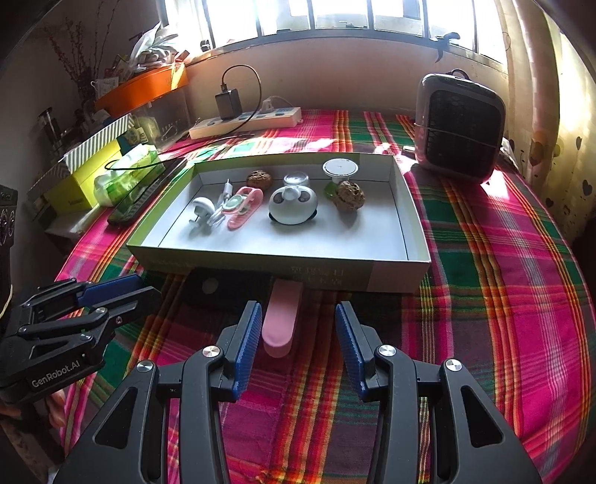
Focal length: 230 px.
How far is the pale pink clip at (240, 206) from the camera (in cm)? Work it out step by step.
Actual size ≈ 4.4 cm
Edge pixels: (227, 221), (258, 188)
Size in the image = sqrt((258 - 227)^2 + (221 - 188)^2) = 45 px
Depth = focal length * actual size / size in the image = 230 * 4.4 / 45 = 22.5 cm
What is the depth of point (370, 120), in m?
0.405
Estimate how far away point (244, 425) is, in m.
0.103
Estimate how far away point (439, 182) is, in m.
0.234
